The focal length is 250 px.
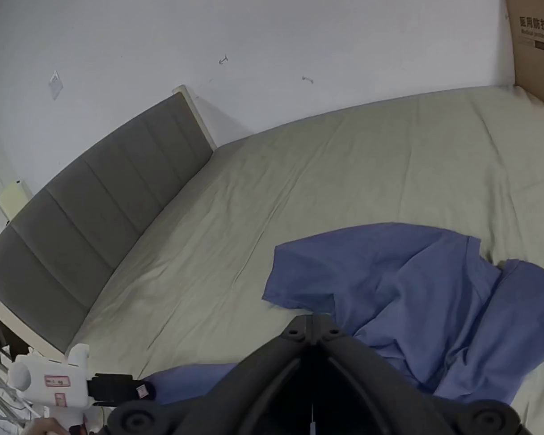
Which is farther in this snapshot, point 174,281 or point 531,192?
point 174,281

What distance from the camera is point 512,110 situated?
0.490 m

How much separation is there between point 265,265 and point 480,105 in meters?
0.827

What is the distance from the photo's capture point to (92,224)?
0.684 meters

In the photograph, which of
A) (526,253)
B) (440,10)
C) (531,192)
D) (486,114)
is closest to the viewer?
(526,253)

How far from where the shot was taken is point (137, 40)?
1.003 meters

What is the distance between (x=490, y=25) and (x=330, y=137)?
2.740 feet

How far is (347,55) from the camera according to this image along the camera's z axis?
84.2 cm

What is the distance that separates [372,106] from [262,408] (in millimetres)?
1038

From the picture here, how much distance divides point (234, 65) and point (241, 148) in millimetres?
388

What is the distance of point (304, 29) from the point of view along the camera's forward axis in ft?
2.691

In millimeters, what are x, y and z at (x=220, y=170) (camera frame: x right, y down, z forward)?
(-205, -182, 972)

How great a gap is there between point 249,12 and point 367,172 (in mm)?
856

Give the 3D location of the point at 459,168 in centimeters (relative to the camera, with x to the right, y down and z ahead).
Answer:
(38.3, -10.2, 42.0)

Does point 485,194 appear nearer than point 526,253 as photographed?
No

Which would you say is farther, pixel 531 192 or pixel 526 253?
pixel 531 192

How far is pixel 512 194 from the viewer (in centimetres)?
30.8

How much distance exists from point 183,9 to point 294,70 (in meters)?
0.608

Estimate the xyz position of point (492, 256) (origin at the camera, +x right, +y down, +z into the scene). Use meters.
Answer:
(0.305, 0.058, 0.261)

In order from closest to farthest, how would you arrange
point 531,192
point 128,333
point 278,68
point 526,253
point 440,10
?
point 526,253 → point 531,192 → point 128,333 → point 440,10 → point 278,68

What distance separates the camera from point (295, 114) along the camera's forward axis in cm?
108.3

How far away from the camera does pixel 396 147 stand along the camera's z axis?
22.69 inches

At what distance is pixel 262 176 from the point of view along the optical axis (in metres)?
0.753
